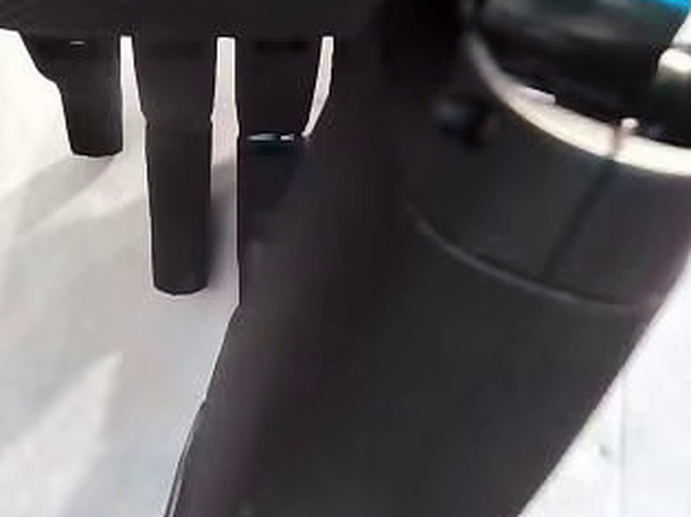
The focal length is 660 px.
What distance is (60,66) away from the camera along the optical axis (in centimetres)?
14.4

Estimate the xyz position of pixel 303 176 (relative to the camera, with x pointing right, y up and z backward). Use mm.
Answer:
(-5, 9, -73)

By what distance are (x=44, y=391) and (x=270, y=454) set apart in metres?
0.149

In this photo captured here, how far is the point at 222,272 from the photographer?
175 mm

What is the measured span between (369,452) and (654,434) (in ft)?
0.334

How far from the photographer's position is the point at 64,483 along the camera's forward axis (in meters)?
0.195

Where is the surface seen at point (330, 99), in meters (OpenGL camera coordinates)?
(-0.002, 0.017, -0.069)

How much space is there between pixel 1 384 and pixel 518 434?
0.188 m

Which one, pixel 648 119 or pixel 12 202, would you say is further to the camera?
pixel 12 202

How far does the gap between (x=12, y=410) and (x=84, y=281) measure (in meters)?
0.051

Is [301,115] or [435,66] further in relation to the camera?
[301,115]

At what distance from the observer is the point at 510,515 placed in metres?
0.078

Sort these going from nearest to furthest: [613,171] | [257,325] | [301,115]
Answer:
[613,171] < [257,325] < [301,115]

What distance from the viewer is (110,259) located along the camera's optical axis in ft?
0.615

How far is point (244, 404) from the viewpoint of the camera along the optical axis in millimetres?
78

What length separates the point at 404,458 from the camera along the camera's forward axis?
0.067 metres

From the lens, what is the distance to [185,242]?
154 mm

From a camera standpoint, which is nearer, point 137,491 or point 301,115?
point 301,115

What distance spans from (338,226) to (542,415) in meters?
0.027

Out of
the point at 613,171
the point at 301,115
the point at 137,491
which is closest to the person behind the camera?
the point at 613,171

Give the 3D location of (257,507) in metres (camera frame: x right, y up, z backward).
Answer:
(-0.011, -0.030, -0.079)

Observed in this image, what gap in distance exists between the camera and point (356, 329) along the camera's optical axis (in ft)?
0.205

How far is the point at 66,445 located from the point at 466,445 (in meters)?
0.165
